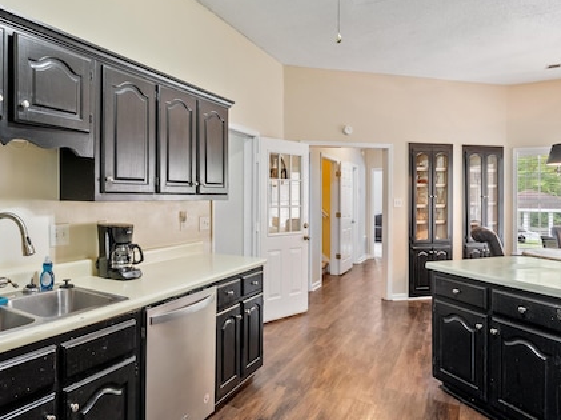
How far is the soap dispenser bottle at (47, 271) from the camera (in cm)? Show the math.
Endpoints: (47, 256), (47, 290)
Real size ≈ 17.7 cm
Size in the image = 290 - 256 = 34 px
Focal length ≈ 400 px
Depth = focal length * real size / size in the image = 400 * 17.7 / 34 = 208.2 cm
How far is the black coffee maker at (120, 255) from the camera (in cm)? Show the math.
Endpoints: (120, 223), (120, 280)
Real size ≈ 33.8 cm
Size in the image = 280 - 223 = 57 px
Depth = focal length * real size / size in the image = 400 * 33.8 / 57 = 237.2 cm
